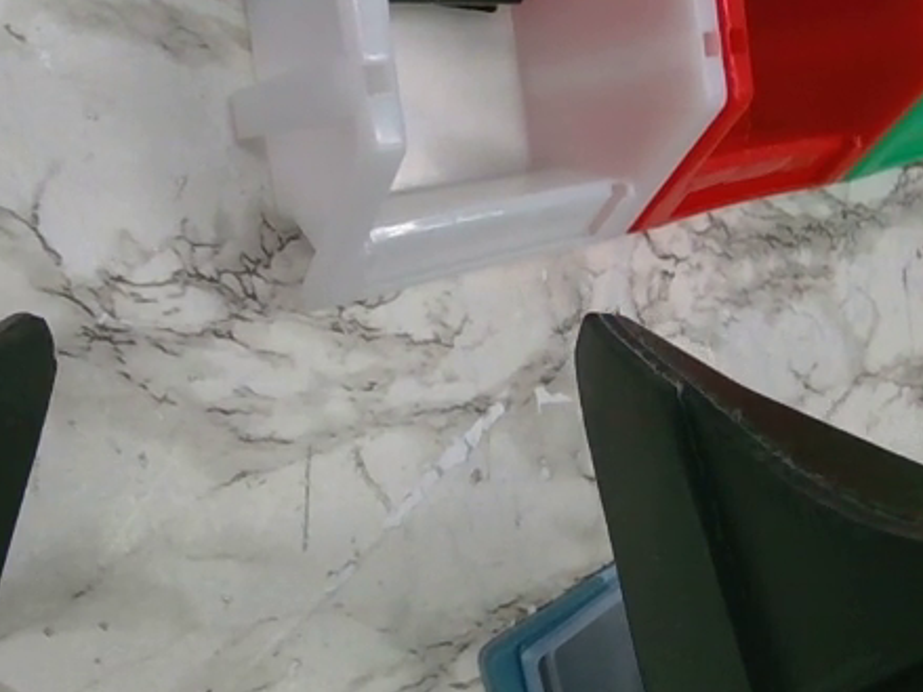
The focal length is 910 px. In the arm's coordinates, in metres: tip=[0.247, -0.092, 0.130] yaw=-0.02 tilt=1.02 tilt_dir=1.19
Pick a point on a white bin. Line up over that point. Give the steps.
White bin: pixel (480, 135)
Spot straight below the gripper: (117, 306)
Offset right in the image ≈ 0.123 m
Offset up in the image ≈ 0.055 m
Image right, in the arm's axes = (cos(yaw), sin(yaw)) = (cos(-0.02), sin(-0.02)) = (1.000, -0.020)
Image up, in the arm's axes = (-sin(yaw), cos(yaw)) = (0.020, 1.000)
Move = offset right · image right + offset up · image up = 0.123 · (1.000, -0.020) + 0.055 · (0.020, 1.000) = (0.124, 0.053) m
New position = tip + move = (0.247, -0.092) + (0.124, 0.053) = (0.371, -0.039) m
Distance to move = √(0.124² + 0.053²) = 0.135 m
Already lined up (within 0.02 m)? 0.135 ≥ 0.02, so no
